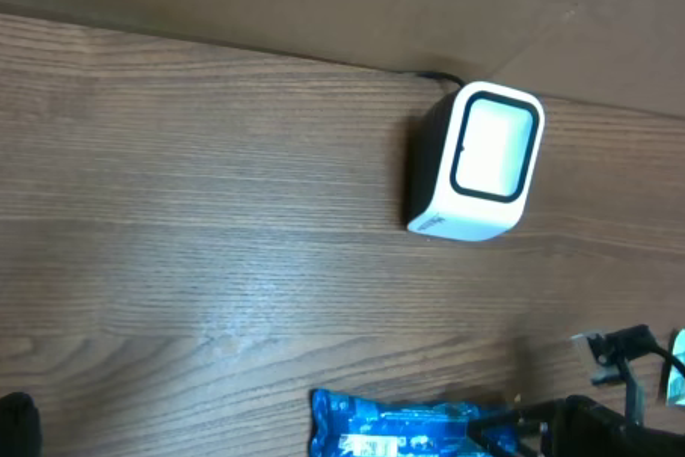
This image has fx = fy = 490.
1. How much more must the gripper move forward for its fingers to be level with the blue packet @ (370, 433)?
Something like 0.224 m.
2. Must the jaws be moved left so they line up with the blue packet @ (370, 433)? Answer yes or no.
no
